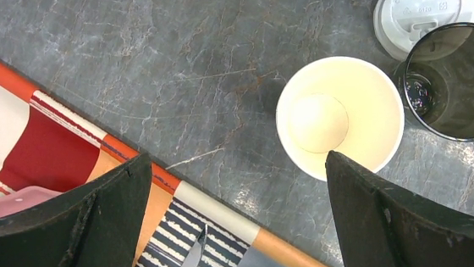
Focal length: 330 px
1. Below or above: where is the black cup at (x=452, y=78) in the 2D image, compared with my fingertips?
Above
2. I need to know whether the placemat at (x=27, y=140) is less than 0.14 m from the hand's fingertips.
No
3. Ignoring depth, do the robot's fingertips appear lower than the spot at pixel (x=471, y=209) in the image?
No
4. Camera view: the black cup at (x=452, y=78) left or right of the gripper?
Right
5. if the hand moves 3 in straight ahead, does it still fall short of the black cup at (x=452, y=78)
Yes
